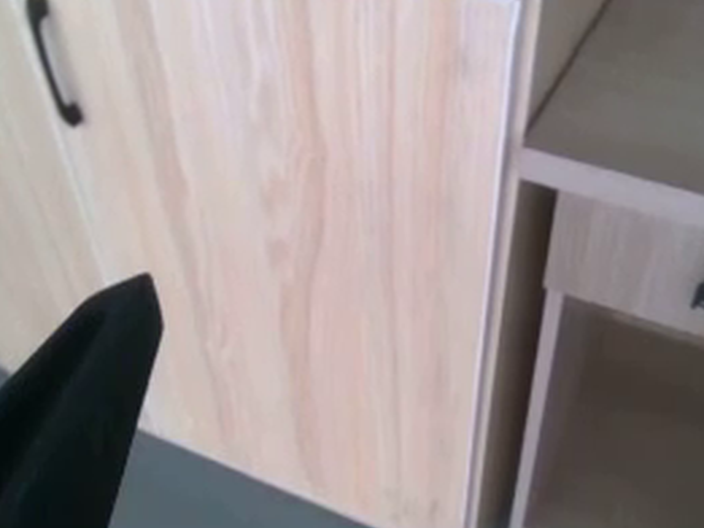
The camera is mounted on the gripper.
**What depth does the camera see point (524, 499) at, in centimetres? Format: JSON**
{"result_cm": 95.0}

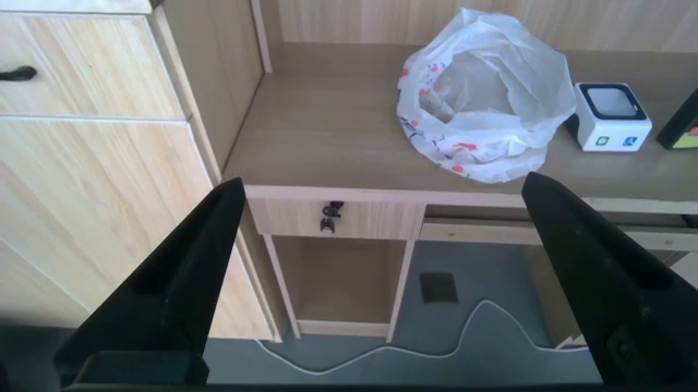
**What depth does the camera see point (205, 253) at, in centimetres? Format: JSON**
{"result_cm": 9.6}

